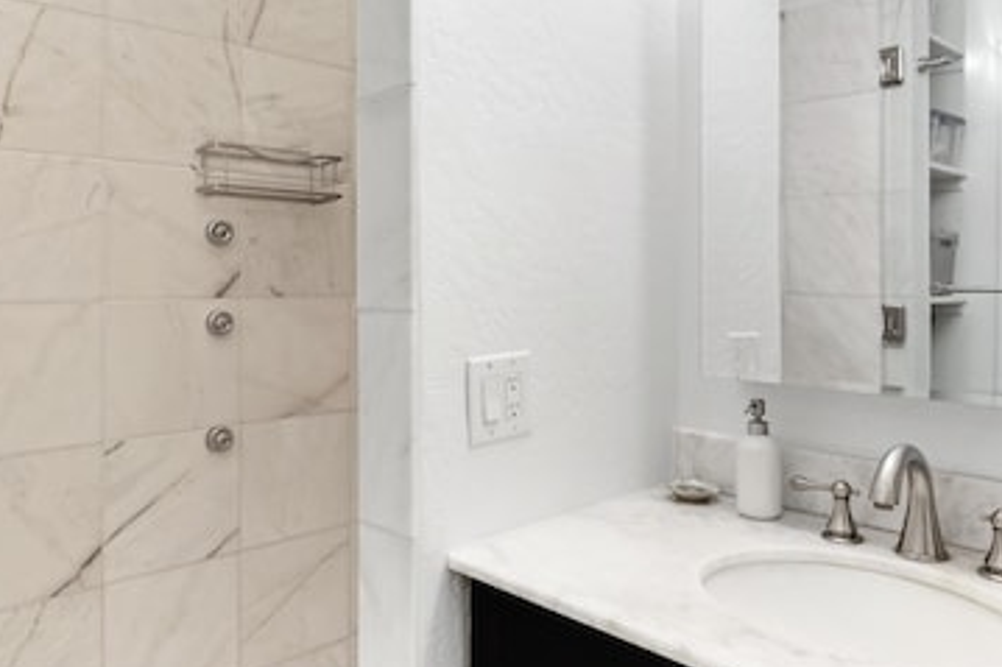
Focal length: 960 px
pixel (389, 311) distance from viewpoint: 107.7 cm
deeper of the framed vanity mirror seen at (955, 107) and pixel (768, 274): Pixel (768, 274)
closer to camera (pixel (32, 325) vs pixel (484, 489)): Pixel (484, 489)
